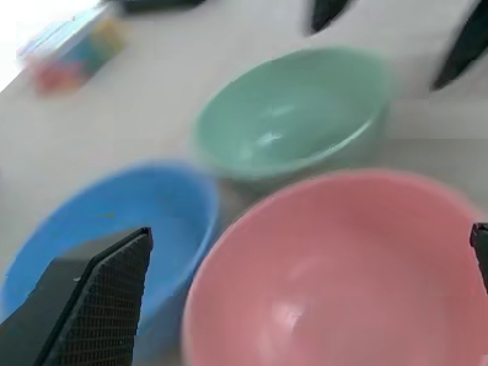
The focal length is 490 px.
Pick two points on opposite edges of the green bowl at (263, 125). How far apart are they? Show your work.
True size ≈ 13.2 cm
Opposite edges: (194, 143), (392, 93)
Size in the image = √((392 − 194)² + (143 − 93)²) = 204 px
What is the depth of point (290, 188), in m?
0.251
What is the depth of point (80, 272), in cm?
7.4
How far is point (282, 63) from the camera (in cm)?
36.1
